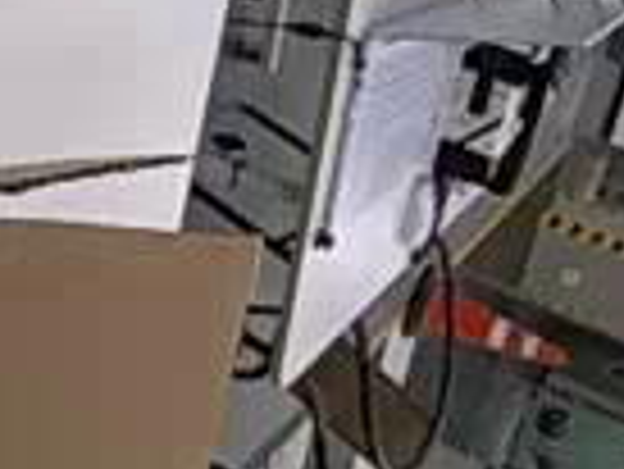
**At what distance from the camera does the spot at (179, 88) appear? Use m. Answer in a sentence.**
I'd say 0.523 m.

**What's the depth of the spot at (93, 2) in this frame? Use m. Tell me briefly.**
Approximately 0.435 m.

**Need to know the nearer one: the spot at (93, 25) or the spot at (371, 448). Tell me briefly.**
Should be the spot at (93, 25).

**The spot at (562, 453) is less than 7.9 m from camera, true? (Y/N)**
N

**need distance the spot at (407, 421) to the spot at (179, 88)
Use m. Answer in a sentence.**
It comes to 1.845 m.

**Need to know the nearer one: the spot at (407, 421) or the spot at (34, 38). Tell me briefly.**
the spot at (34, 38)

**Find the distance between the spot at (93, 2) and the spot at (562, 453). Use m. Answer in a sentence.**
That's roughly 13.185 m.

